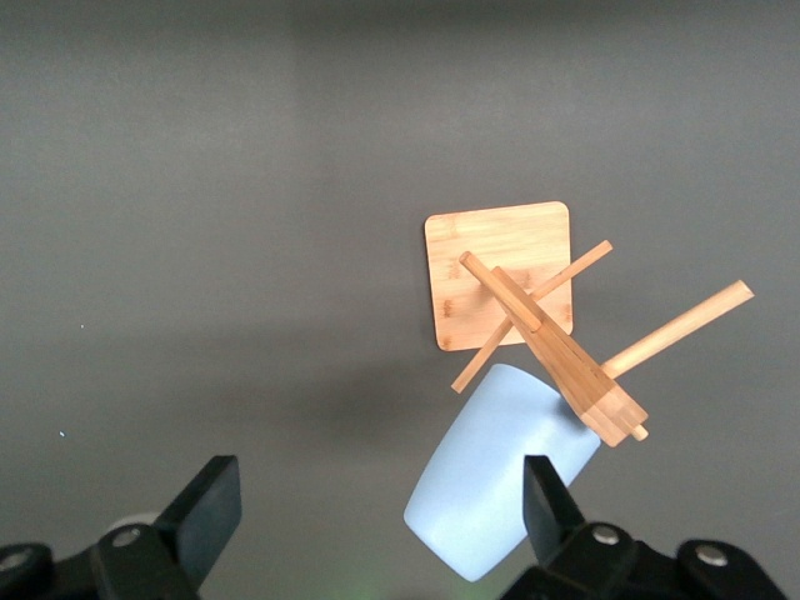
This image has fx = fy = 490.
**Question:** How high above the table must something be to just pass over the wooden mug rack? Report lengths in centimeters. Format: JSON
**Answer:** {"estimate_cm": 34.3}

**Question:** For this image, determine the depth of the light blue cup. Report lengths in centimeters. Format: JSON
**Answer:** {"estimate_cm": 25.6}

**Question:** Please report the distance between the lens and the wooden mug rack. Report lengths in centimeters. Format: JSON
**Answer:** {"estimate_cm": 24.5}

